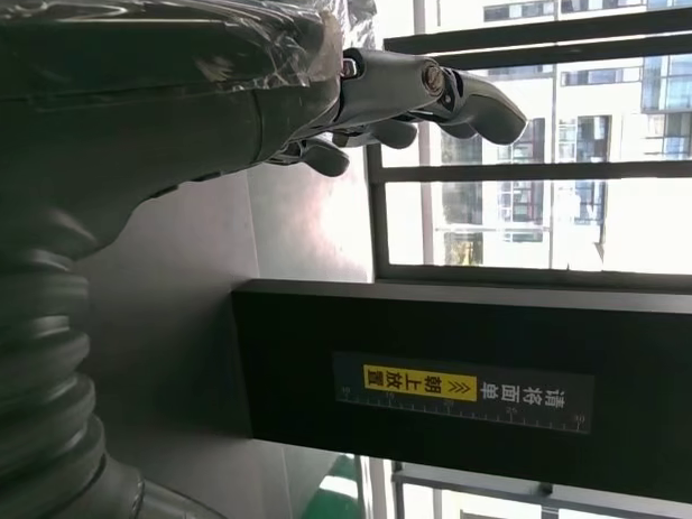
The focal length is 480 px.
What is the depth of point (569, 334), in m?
0.334
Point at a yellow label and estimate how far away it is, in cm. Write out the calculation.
Position in the image: (461, 389)
Edges: (363, 377), (477, 389)
Apparent size = √((477 - 363)² + (389 - 377)²) = 115 px
True size ≈ 9.1 cm
Distance from the camera = focal length · true size / apparent size = 480 · 9.1 / 115 = 38.0 cm
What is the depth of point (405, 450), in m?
0.393
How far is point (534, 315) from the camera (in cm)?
33.9
